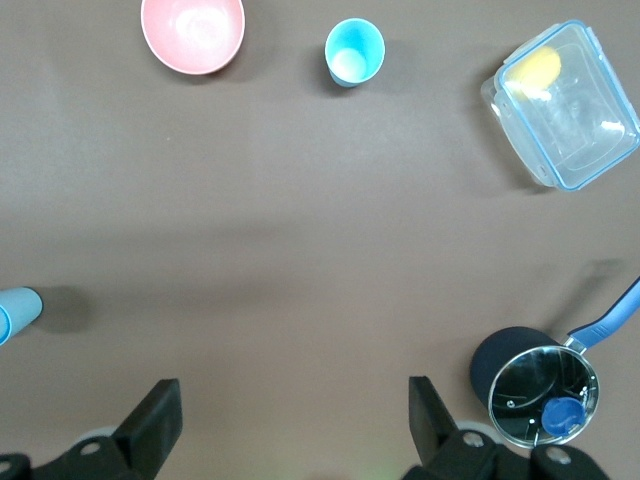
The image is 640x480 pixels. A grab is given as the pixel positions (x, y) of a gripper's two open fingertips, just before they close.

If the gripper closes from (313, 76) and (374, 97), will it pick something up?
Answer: No

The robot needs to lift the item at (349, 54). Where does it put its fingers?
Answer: [[321, 50], [379, 74]]

